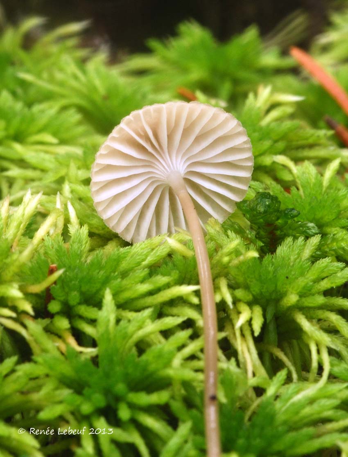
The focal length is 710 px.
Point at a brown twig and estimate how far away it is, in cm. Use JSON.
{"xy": [48, 289], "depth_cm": 9.9}
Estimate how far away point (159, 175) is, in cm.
10.9
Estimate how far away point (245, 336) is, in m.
0.101
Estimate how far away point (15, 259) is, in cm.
9.7
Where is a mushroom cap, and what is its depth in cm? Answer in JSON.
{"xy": [167, 153], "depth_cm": 10.7}
